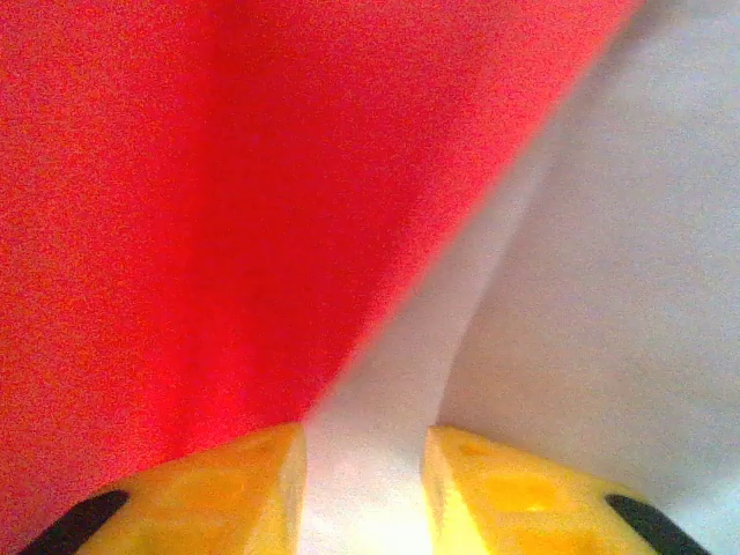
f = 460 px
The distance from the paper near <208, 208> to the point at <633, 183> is 9 cm.
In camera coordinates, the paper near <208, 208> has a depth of 11 cm.
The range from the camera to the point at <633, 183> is 7 cm.
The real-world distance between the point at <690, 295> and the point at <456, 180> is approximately 4 cm.
